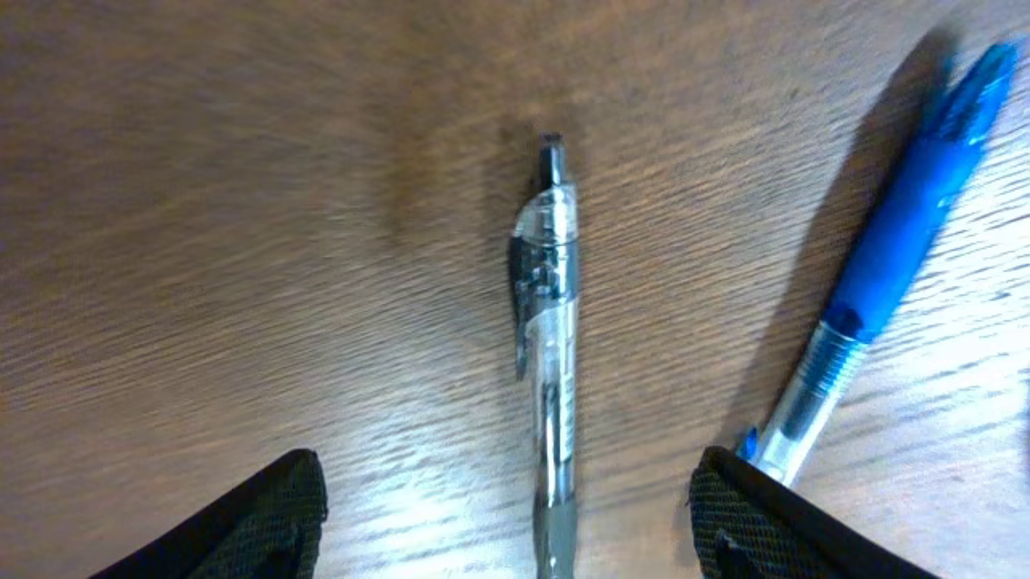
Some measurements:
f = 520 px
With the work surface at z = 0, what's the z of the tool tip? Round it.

The drop is 3 centimetres.

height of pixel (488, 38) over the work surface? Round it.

It's 0 centimetres up.

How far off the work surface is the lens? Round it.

It's 11 centimetres up.

